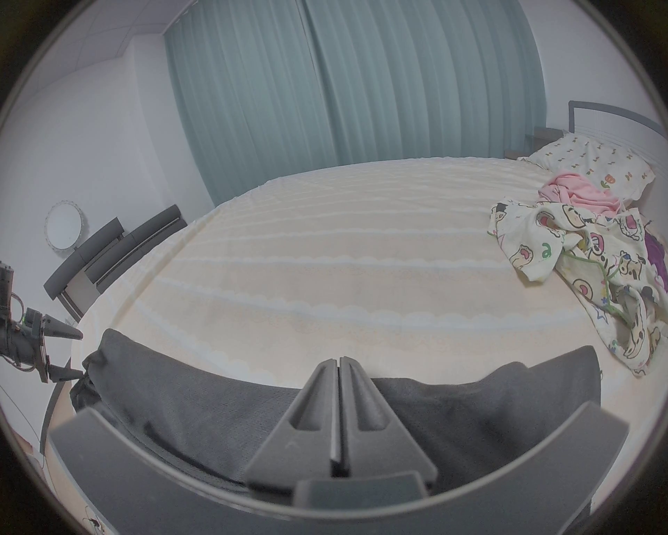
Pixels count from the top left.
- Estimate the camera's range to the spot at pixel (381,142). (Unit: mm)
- 1107 mm.
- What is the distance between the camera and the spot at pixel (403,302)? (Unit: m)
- 0.154 m.
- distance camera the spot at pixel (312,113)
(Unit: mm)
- 1098 mm.
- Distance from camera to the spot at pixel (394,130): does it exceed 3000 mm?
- No.
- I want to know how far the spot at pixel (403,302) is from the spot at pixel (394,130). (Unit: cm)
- 135.8 cm.
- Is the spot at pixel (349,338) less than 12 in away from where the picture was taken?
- Yes.
